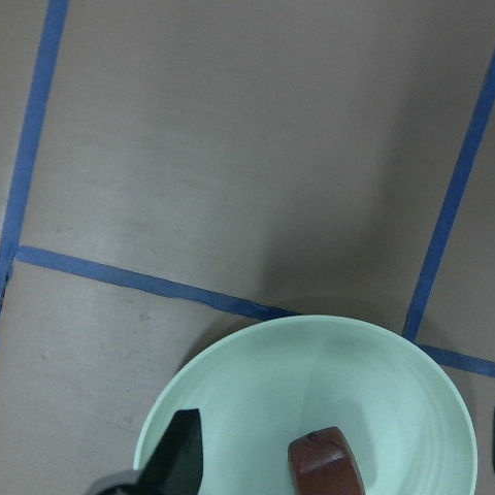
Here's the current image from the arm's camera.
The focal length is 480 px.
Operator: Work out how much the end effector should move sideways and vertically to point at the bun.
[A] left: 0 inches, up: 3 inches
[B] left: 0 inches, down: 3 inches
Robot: B
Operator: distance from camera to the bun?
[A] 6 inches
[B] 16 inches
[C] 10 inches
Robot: C
